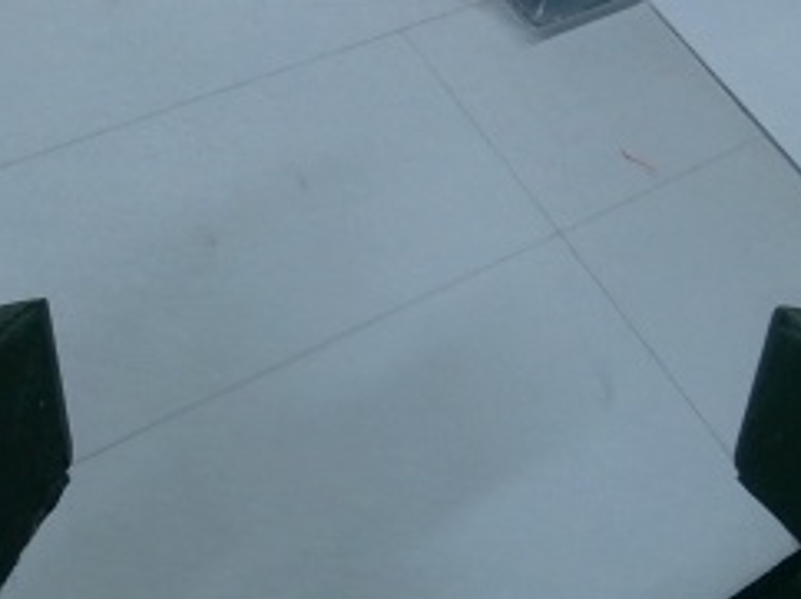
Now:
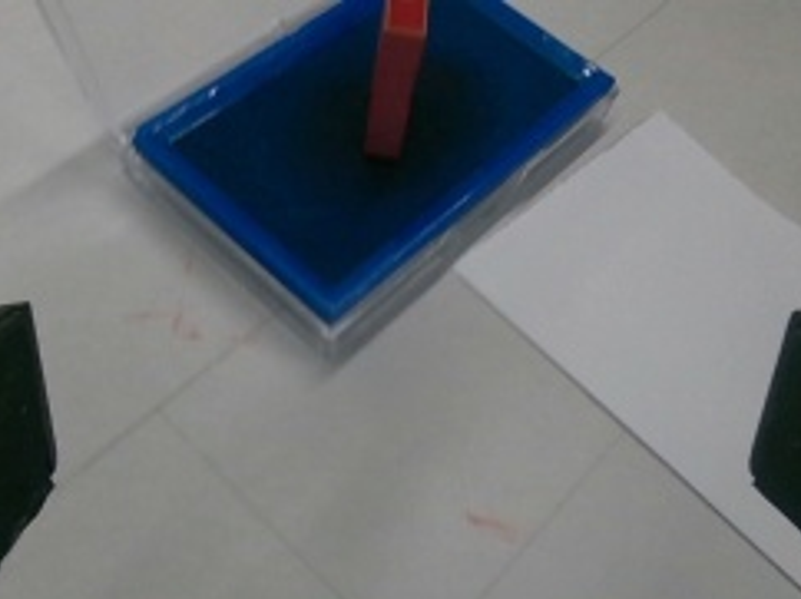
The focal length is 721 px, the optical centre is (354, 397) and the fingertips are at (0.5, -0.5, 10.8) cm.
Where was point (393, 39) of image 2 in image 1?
out of view
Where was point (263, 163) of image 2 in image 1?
out of view
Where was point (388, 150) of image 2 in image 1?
out of view
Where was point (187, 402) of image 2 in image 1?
[423, 31]
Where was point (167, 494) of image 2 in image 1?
[399, 81]
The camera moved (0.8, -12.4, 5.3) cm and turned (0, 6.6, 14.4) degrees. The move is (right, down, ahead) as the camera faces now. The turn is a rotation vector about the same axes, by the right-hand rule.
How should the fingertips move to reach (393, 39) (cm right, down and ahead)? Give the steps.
In image 1: out of view, so can't triangulate
Estimated depth ≈ 17.9 cm
Right of the camera = (x − centre x) × depth / focal length = (393 − 354) × 17.9 / 721 = 1.0 cm
Down from the camera = (y − centre y) × depth / focal length = (39 − 397) × 17.9 / 721 = -8.9 cm
Offset = (right, down, depth) − fingertips = (1.0, -8.9, 17.9) − (0.5, -0.5, 10.8) = (0.5, -8.4, 7.1) cm
Would closing now pinch that exact spot? no
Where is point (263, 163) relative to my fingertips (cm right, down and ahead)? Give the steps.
In image 1: out of view, so can't triangulate
Estimated depth ≈ 20.7 cm
Right of the camera = (x − centre x) × depth / focal length = (263 − 354) × 20.7 / 721 = -2.6 cm
Down from the camera = (y − centre y) × depth / focal length = (163 − 397) × 20.7 / 721 = -6.7 cm
Offset = (right, down, depth) − fingertips = (-2.6, -6.7, 20.7) − (0.5, -0.5, 10.8) = (-3.1, -6.2, 9.9) cm
Would closing now pinch that exact spot? no
